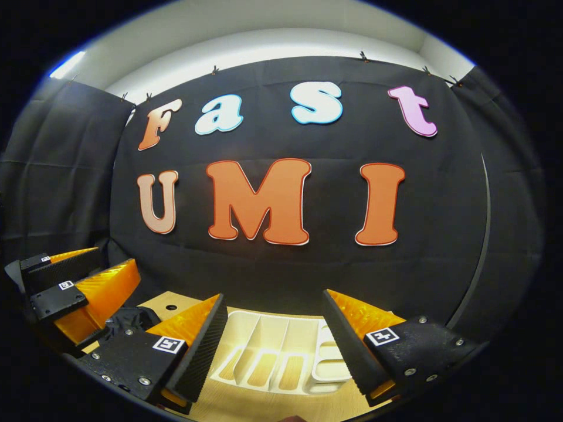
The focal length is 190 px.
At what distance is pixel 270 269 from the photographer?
24.23 inches

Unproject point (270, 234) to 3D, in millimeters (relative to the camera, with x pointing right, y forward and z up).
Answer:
(-34, 590, -83)

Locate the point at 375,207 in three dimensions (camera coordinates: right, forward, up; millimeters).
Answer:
(287, 523, 13)

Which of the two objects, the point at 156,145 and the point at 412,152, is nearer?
the point at 412,152

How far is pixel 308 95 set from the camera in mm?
557

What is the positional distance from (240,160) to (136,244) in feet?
2.38

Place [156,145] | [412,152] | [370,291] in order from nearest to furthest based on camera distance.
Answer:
1. [412,152]
2. [370,291]
3. [156,145]

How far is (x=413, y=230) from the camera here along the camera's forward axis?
509mm

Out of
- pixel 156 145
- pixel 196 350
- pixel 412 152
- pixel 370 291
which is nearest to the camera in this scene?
pixel 196 350

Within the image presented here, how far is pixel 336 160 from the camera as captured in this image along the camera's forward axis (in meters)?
0.53

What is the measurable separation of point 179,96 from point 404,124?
98.6 cm

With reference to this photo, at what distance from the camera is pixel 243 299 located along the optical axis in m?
0.66

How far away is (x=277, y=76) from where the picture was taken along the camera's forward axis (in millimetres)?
583

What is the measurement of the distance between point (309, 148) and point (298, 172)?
0.10m

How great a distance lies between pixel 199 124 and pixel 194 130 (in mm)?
36

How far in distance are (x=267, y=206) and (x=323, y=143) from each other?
28.7cm

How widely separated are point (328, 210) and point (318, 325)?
0.37m

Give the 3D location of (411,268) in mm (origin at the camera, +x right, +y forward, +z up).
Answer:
(468, 524, -223)

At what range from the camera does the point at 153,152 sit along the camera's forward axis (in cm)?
68.2

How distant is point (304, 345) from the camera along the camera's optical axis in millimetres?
380

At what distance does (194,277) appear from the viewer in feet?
2.26

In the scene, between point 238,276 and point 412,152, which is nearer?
point 412,152
